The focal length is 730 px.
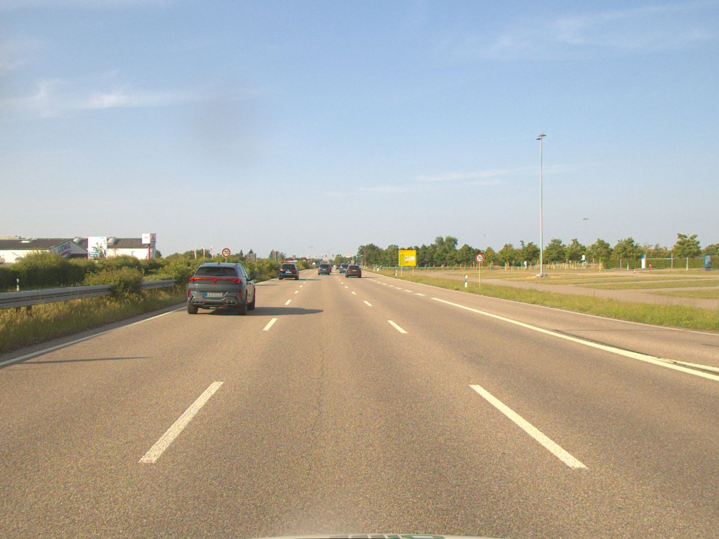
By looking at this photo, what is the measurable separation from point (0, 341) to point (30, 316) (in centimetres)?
293

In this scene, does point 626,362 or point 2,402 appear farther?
point 626,362

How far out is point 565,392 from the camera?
9.14m

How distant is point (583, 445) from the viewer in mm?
6307

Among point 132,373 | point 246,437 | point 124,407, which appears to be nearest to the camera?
point 246,437

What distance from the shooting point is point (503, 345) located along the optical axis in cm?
1488

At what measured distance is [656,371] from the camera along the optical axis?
1116 cm

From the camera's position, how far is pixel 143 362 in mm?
11527

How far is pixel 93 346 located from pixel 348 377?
590cm

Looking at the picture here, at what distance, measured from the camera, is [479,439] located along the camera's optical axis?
21.5 feet

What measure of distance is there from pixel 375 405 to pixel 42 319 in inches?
386

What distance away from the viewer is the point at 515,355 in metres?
13.0

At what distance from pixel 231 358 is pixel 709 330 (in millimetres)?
13760

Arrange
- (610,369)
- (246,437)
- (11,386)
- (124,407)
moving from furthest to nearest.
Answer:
(610,369)
(11,386)
(124,407)
(246,437)

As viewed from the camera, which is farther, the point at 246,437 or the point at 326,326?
the point at 326,326

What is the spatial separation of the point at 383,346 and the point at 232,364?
3.80 meters

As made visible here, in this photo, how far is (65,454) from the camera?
5825 millimetres

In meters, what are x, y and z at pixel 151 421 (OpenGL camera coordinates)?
(-2.05, -1.43, -7.13)

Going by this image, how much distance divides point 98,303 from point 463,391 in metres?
15.2

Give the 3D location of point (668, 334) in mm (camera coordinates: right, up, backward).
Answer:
(7716, -1542, -18236)

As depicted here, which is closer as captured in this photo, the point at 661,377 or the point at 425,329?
the point at 661,377

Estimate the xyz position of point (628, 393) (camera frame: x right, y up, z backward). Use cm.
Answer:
(335, -147, -910)

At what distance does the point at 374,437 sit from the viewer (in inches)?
260
